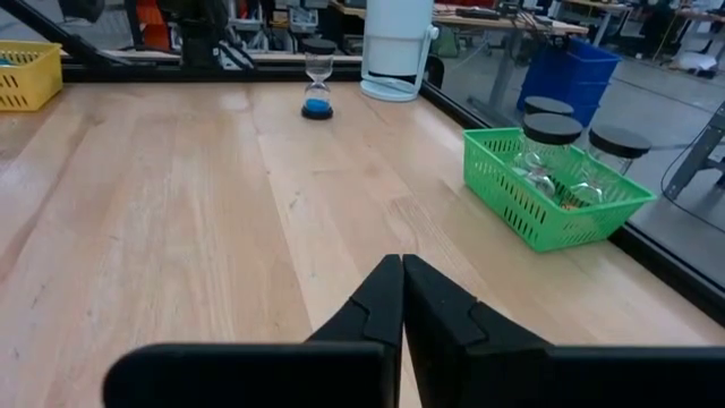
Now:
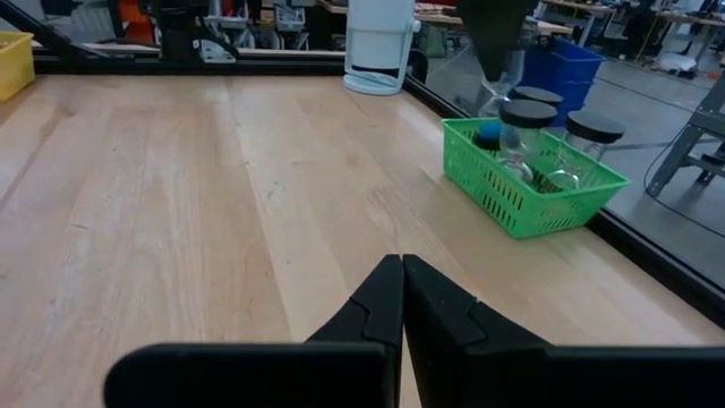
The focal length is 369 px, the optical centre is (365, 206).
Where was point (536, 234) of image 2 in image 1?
[558, 247]
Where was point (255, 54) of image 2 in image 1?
[273, 61]
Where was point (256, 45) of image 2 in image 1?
[270, 47]
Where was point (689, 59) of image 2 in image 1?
[709, 58]
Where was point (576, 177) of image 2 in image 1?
[599, 190]
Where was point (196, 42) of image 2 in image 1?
[216, 50]
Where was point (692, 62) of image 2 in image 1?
[712, 61]
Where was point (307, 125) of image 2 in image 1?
[326, 133]
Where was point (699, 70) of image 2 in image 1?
[719, 70]
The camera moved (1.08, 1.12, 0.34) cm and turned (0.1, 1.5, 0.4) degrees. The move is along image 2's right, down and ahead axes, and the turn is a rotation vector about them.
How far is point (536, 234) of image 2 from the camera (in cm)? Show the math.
In image 1: (558, 247)
Lens distortion: small
Corrected for the turn = (558, 247) rotated by (-0.1, -1.5, -0.4) degrees = (546, 246)
Shift in y = 246 − 234 = 12 px
Pixels from centre = 246 − 206 = 40 px
Depth = (focal length × move down − pixels from centre × move ahead) / shift = (369 × 1.12 − 40 × 0.34) / 12 = (413.28 − 13.6) / 12 = 399.68 / 12 = 33.3 cm
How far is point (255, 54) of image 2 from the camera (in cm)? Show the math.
In image 1: (273, 61)
Lens distortion: small
Corrected for the turn = (273, 61) rotated by (-0.1, -1.5, -0.4) degrees = (262, 61)
Shift in x = 262 − 255 = 7 px, too small to triangulate
Estimated depth ≈ 65.4 cm
